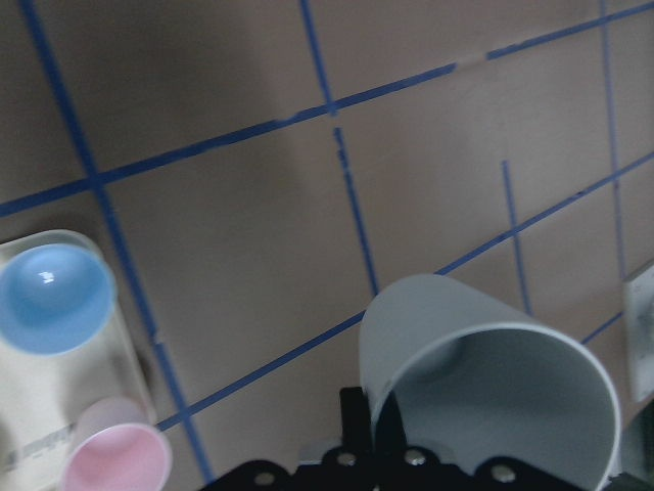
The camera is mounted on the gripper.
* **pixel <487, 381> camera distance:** 20 cm
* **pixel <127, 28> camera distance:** 41 cm
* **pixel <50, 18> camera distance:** 38 cm
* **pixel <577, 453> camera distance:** 15 cm
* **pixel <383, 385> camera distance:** 14 cm
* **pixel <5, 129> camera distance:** 37 cm
